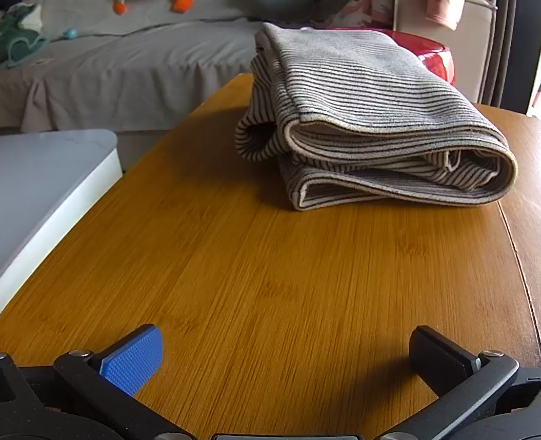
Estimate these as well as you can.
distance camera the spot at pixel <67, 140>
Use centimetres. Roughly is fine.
Its depth is about 62 cm.
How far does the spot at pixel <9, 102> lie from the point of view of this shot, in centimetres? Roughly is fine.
That's 113 cm.
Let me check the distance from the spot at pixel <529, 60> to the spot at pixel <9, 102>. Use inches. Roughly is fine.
About 76 in apart.
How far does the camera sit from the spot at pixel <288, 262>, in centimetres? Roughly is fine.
Around 20 cm.
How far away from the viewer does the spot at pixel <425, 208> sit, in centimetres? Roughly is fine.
The camera is 23 cm from the spot at pixel <425, 208>.
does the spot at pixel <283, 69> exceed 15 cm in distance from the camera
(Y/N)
Y
